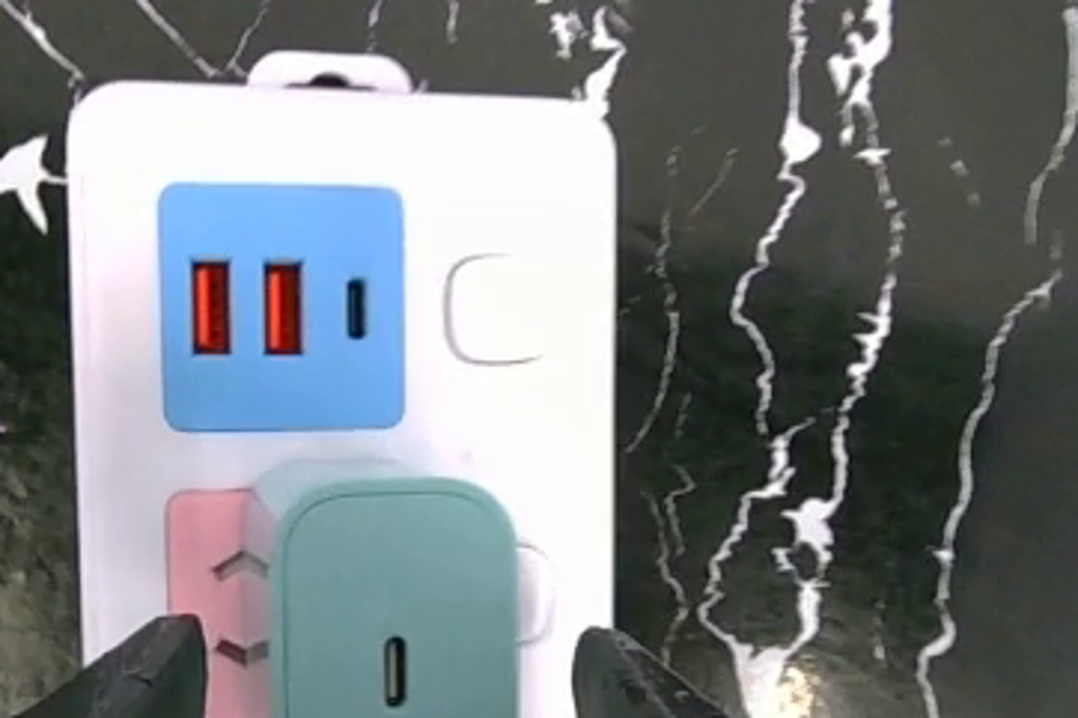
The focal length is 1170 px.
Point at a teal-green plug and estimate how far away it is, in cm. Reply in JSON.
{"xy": [391, 621], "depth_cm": 12.7}
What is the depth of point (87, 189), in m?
0.157
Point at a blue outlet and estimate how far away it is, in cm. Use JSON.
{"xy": [278, 278], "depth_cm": 16.2}
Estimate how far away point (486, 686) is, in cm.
12.9
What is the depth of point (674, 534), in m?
0.209
